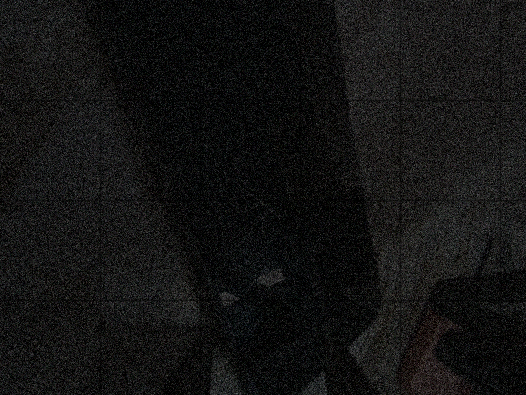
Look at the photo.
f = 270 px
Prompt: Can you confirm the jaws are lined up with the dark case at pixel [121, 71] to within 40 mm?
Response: No

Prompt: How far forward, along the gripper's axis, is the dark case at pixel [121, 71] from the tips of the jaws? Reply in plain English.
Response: Measured along the approach axis, the fingertips are short of the dark case at pixel [121, 71] by 17 mm.

